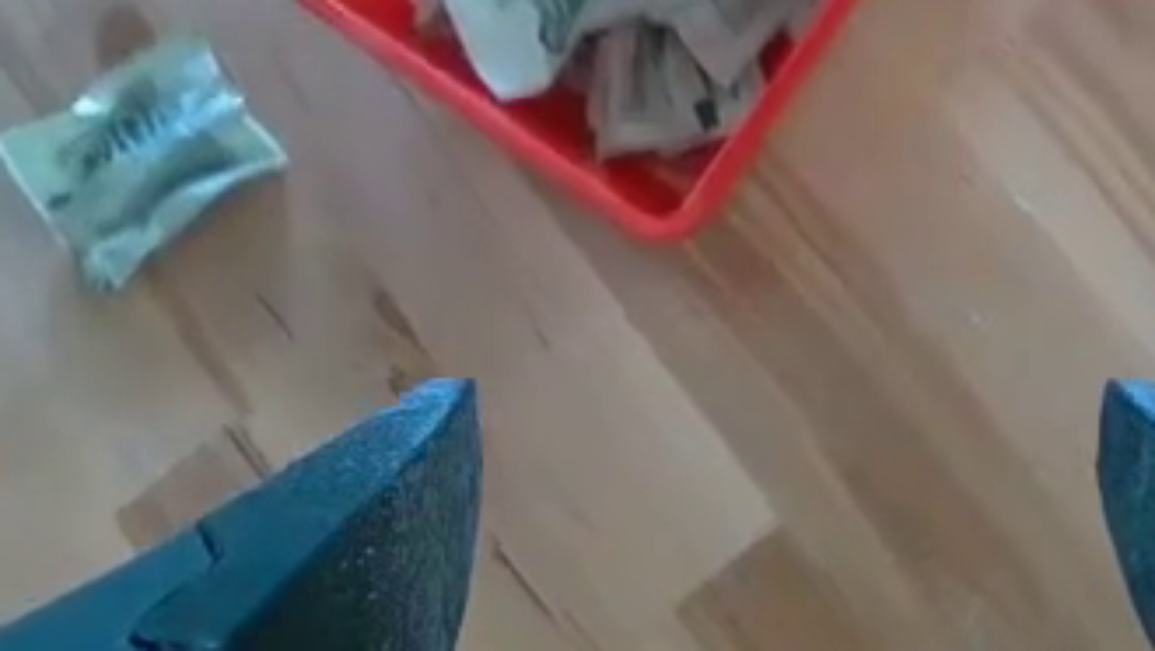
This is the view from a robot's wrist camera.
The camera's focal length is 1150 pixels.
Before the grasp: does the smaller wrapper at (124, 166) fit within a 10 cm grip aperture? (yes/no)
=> Yes.
